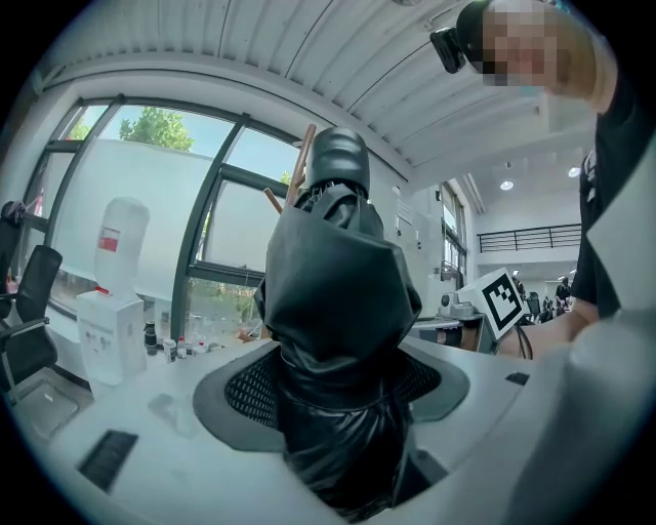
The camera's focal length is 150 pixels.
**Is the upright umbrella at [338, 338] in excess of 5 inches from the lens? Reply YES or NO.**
NO.

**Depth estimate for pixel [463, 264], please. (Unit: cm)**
462.0 centimetres.

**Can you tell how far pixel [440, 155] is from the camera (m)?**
1.505 metres.

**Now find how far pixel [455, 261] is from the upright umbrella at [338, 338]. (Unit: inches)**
218.4 inches.

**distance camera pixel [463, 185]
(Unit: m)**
4.167 metres.

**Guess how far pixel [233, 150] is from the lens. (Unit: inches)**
44.1 inches.

